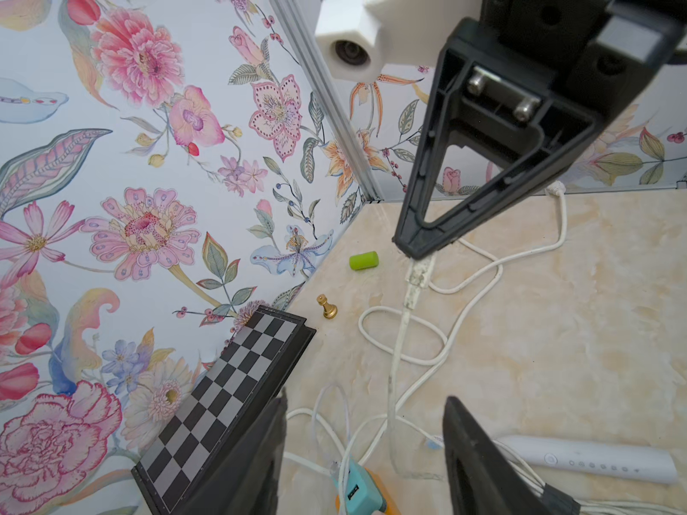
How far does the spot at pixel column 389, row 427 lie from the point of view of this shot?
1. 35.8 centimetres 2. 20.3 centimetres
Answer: 1. 35.8 centimetres
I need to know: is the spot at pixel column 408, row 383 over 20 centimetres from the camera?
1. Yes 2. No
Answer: 1. Yes
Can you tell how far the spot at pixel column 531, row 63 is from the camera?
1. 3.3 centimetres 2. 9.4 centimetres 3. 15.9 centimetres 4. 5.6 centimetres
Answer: 2. 9.4 centimetres
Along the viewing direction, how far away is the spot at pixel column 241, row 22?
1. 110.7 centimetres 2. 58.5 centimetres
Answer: 2. 58.5 centimetres
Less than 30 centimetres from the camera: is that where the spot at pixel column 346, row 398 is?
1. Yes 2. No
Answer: 2. No
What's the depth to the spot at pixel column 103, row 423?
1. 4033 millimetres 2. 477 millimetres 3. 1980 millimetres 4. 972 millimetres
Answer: 2. 477 millimetres
